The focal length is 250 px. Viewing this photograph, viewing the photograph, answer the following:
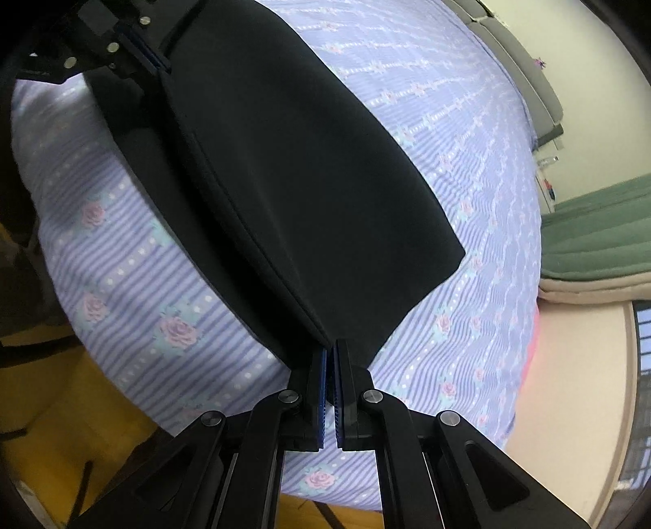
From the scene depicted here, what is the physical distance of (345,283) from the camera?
156 mm

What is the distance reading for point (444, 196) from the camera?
208 mm

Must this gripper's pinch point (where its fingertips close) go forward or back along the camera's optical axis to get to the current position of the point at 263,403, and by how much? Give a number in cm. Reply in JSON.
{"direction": "back", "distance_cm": 5.7}

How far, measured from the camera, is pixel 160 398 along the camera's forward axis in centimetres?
10.2

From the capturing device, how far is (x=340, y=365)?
0.098 meters

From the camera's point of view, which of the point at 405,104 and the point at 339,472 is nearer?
the point at 339,472

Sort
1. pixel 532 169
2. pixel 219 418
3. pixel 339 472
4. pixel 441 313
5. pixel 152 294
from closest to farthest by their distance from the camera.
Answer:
pixel 219 418 < pixel 152 294 < pixel 339 472 < pixel 441 313 < pixel 532 169

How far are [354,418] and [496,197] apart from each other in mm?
338

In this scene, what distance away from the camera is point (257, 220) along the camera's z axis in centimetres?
12.1

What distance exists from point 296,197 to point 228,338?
89 millimetres

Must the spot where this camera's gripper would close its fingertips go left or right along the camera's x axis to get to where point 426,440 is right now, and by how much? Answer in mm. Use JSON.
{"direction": "right", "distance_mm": 29}

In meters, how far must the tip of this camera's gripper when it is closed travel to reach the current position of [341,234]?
0.068

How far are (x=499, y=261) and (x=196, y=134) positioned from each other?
0.313m

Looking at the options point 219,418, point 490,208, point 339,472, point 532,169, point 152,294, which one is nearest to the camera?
point 219,418

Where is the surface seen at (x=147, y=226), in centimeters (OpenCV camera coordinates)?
(-10.1, -2.8, 11.1)

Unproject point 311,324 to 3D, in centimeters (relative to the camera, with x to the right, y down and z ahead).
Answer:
(-0.9, 2.4, 12.4)

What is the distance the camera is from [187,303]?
11.7 cm

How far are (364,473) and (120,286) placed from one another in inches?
7.97

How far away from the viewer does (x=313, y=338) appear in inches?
4.94

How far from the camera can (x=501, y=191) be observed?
0.296 meters

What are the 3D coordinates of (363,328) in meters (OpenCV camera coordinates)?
(0.022, 0.034, 0.159)

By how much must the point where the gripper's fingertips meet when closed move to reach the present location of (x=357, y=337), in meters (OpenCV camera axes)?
(0.017, 0.002, 0.026)

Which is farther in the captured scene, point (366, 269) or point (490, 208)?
point (490, 208)

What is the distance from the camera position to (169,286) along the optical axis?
114 mm

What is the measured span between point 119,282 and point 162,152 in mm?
79

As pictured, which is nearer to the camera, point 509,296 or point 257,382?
point 257,382

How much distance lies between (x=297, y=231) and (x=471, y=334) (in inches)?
7.37
